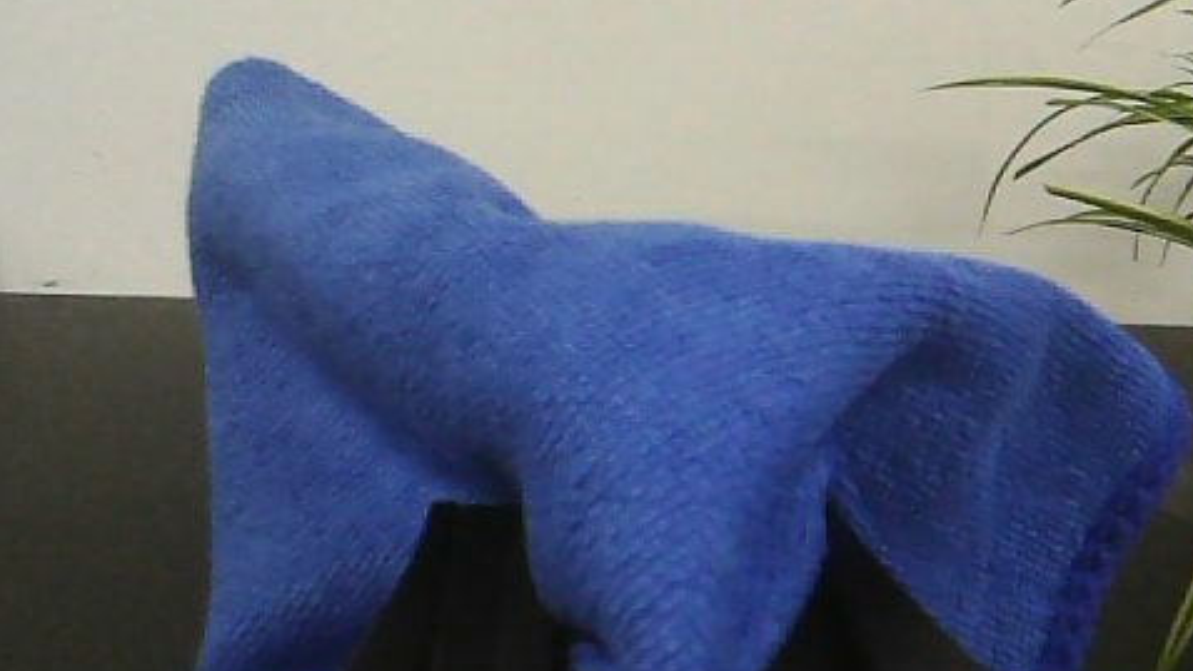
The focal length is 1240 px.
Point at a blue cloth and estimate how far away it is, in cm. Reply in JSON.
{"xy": [685, 390], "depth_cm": 9.3}
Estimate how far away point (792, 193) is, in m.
0.989
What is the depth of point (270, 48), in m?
0.937
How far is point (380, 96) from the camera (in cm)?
94.7
